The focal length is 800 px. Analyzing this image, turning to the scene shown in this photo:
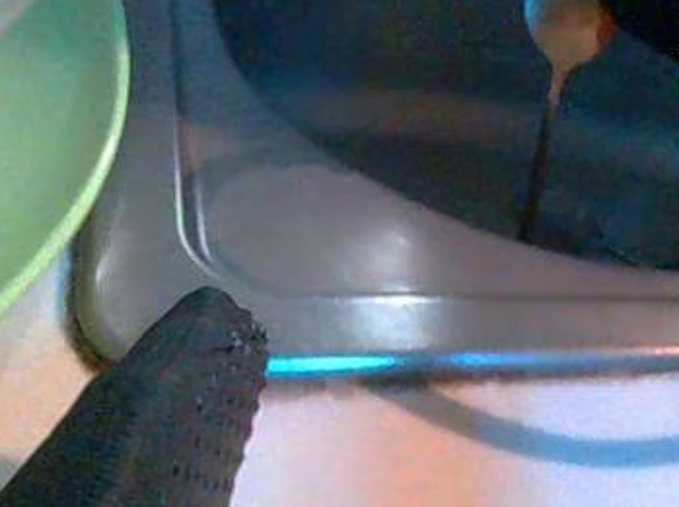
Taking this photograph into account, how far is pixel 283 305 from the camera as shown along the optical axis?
0.507ft

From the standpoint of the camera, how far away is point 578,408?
151mm

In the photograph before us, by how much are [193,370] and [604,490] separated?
92 millimetres

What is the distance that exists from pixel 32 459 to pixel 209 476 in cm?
1.8

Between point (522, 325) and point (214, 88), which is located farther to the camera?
point (214, 88)

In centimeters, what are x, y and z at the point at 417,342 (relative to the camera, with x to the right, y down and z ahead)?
(1.6, 1.8, 15.5)

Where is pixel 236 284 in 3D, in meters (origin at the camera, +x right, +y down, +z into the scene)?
(-0.020, 0.006, 0.156)

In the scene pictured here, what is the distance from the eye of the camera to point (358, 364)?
0.148 metres

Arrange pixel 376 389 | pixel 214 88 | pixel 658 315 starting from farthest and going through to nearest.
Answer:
1. pixel 214 88
2. pixel 658 315
3. pixel 376 389

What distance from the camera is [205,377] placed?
3.29 inches

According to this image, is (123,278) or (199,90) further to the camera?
(199,90)

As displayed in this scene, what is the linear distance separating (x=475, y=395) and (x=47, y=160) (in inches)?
3.66

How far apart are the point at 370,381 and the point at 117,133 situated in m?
0.074

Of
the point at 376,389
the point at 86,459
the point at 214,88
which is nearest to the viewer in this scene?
the point at 86,459

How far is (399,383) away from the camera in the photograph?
0.484ft

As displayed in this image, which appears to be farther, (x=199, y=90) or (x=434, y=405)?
(x=199, y=90)

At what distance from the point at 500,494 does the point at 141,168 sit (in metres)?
0.100

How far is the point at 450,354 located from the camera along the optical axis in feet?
0.507

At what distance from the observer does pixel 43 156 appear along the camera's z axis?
0.154 meters

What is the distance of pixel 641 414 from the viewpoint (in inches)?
6.03

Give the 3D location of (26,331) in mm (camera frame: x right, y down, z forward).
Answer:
(-52, 13, 136)

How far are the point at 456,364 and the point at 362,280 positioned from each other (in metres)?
0.027

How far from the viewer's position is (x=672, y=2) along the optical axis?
22.4 centimetres
